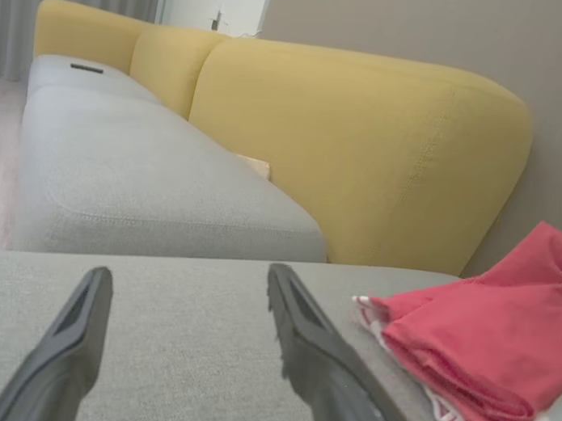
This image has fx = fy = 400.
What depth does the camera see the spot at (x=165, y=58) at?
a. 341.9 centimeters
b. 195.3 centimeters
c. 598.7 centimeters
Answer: b
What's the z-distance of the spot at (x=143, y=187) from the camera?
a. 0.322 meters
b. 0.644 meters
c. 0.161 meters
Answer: b
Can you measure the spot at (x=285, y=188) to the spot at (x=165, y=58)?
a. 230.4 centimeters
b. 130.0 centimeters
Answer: b
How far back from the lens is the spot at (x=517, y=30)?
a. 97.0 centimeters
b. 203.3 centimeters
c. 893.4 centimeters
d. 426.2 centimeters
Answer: a
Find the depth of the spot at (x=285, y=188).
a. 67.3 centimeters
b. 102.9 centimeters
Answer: b
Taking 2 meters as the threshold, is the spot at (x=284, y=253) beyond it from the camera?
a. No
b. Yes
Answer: a
